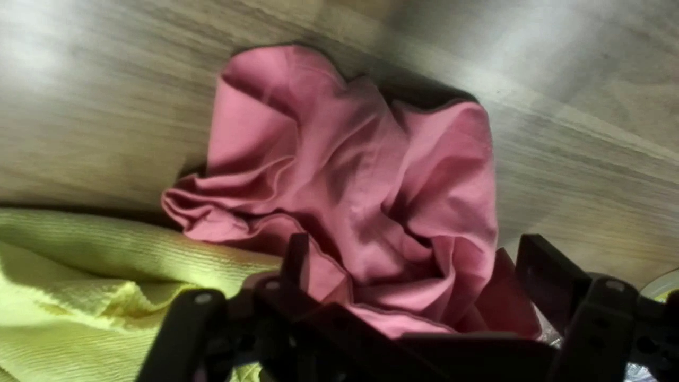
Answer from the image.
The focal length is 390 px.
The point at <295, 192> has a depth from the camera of 18.1 centimeters.
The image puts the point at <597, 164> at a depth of 23.7 centimeters.
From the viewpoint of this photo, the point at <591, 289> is 11.4 centimeters away.
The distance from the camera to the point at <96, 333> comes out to 20.9 centimeters.
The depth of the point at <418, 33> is 15.6 centimeters.
